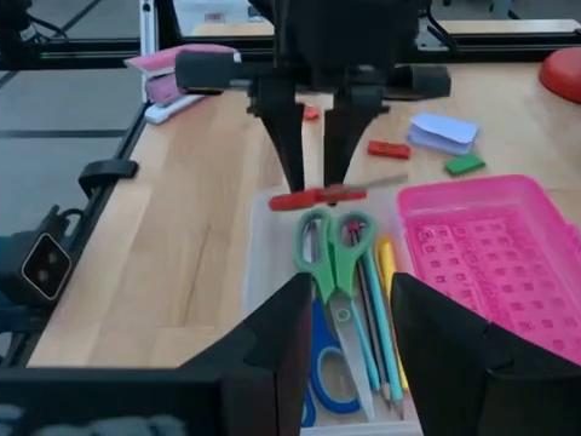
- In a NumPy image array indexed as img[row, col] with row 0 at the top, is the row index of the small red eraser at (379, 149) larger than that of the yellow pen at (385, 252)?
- no
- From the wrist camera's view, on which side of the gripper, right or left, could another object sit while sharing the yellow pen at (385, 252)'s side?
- right
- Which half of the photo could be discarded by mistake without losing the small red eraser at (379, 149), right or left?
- left
